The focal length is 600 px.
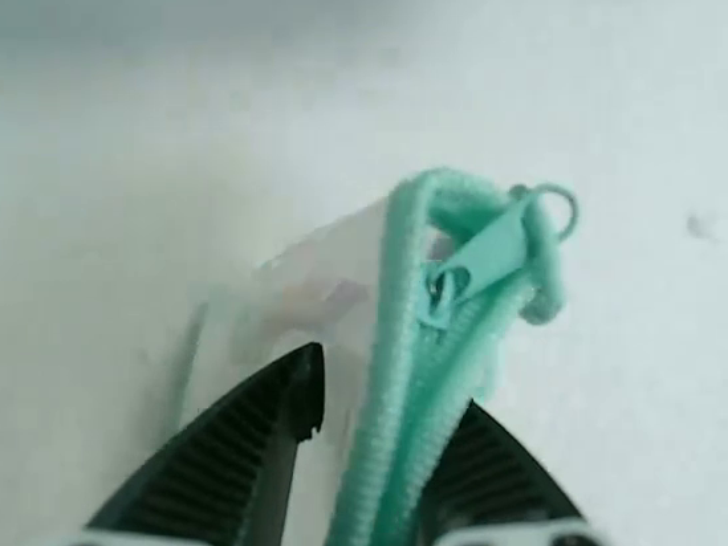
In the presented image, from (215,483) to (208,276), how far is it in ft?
0.596

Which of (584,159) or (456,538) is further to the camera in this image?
(584,159)

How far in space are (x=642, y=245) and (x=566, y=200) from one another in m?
0.039

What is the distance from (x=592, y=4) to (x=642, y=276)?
0.133 meters

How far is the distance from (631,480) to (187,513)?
0.223 meters

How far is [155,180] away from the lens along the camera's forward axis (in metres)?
0.274

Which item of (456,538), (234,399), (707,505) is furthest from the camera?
(707,505)

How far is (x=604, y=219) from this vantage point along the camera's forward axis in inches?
10.66

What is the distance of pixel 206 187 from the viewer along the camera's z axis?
0.273 metres

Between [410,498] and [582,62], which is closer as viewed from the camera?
[410,498]

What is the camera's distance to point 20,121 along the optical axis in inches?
10.96

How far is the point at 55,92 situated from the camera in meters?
0.281

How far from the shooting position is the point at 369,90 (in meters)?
0.281

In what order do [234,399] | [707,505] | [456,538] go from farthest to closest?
[707,505] → [234,399] → [456,538]

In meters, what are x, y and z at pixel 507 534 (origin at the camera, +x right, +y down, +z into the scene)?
(0.019, 0.035, 0.079)

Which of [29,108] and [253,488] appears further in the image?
[29,108]

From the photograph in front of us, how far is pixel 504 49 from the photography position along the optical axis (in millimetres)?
284

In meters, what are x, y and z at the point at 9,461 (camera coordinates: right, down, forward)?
(-0.149, 0.080, 0.253)

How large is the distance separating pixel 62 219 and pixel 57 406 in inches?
3.23

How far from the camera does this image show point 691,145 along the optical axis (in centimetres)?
27.6

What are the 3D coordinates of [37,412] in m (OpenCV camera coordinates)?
(-0.139, 0.060, 0.256)

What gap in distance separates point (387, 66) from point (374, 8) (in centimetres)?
3.0

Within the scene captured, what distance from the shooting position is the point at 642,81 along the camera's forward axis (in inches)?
11.08
